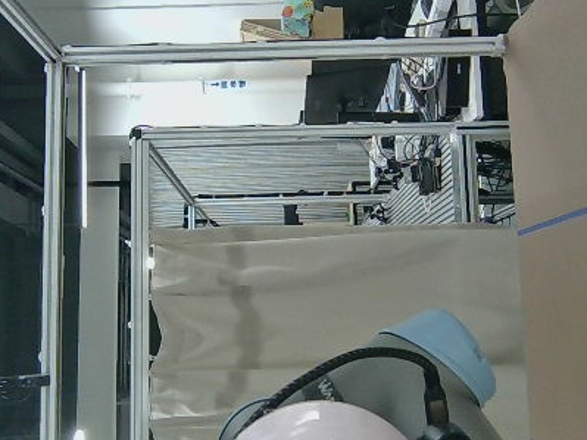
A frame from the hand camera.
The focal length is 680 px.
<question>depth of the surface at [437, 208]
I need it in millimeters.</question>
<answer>It's roughly 2151 mm from the lens.</answer>
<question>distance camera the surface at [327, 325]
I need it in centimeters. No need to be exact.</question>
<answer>The camera is 188 cm from the surface at [327, 325].</answer>
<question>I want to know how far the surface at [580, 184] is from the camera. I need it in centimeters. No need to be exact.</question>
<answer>It's 105 cm away.</answer>
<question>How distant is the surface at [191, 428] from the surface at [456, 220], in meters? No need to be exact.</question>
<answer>Straight line: 0.95 m.</answer>
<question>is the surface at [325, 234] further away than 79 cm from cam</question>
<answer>Yep.</answer>
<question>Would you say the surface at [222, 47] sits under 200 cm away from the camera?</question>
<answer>Yep.</answer>
